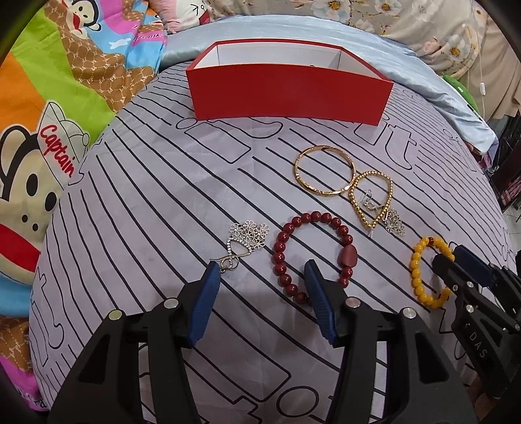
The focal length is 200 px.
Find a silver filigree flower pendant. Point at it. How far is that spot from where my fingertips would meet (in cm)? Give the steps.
Where the fingertips would meet: pixel (260, 264), depth ~ 13.1 cm
Silver filigree flower pendant: pixel (249, 233), depth ~ 13.9 cm
Forward = object depth - fingertip depth = 13.9 - 13.1 = 0.8 cm
Right of the fingertips ~ -0.8 cm
Down from the fingertips ~ -2.0 cm
Distance = sqrt(forward**2 + right**2 + down**2) = sqrt(0.8**2 + (-0.8)**2 + (-2.0)**2) = 2.3 cm
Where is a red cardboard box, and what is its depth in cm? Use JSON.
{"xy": [286, 94], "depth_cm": 18.3}
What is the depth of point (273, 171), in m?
0.17
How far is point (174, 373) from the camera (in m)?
0.04
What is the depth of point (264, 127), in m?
0.20
